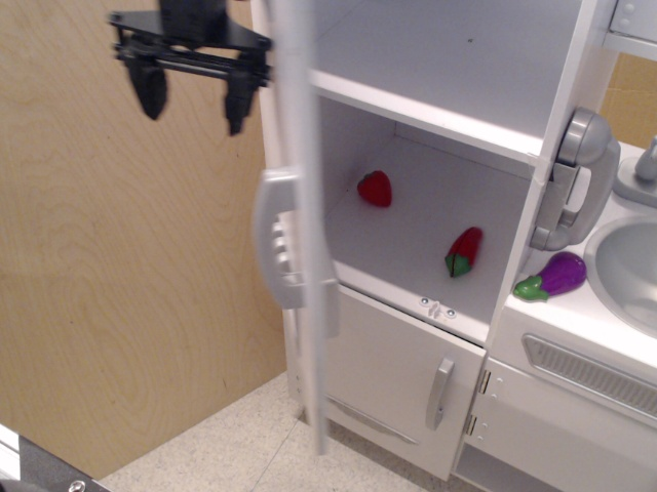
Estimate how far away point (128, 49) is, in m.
0.389
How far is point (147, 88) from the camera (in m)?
0.405
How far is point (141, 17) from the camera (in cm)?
38.6
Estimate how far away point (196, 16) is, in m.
0.360
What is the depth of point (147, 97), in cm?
41.1
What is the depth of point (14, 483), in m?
0.256
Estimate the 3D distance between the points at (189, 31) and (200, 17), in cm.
1.2
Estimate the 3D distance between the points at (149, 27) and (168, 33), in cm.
1.7
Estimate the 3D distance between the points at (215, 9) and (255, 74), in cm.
4.4
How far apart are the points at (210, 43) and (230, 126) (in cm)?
5.9
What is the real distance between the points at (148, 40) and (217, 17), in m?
0.050
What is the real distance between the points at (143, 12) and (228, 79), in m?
0.070
